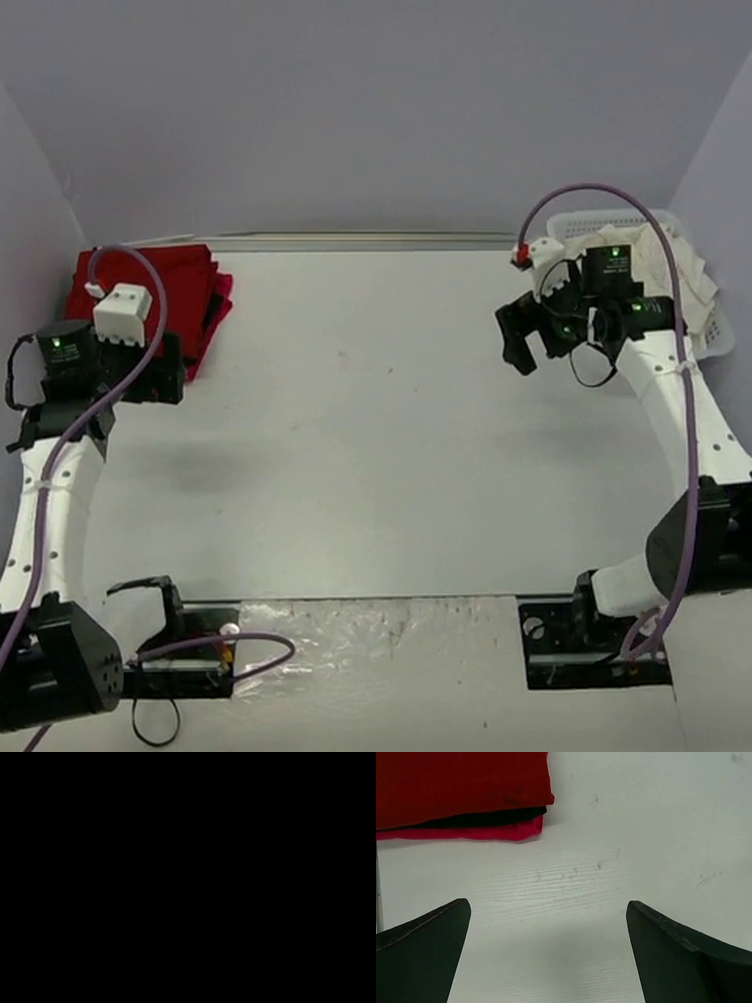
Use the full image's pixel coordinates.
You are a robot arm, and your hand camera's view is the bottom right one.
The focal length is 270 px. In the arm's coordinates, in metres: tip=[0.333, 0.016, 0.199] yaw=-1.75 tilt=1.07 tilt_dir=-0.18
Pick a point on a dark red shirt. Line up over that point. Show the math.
Dark red shirt: pixel (443, 766)
Spot straight below the gripper: (554, 917)
Error right in the picture ≈ -0.113 m
Error up in the picture ≈ 0.149 m
Picture right, in the arm's axes = (cos(yaw), sin(yaw)) = (cos(-1.75), sin(-1.75)) = (-0.178, -0.984)
Picture up, in the arm's axes = (-sin(yaw), cos(yaw)) = (0.984, -0.178)
Move = error right × picture right + error up × picture up = -0.113 × (-0.178, -0.984) + 0.149 × (0.984, -0.178) = (0.167, 0.085) m
Goal = tip + move = (0.333, 0.016) + (0.167, 0.085) = (0.500, 0.101) m
Distance to move = √(0.167² + 0.085²) = 0.187 m
Lined up before moving (within 0.02 m)? 0.187 ≥ 0.02, so no
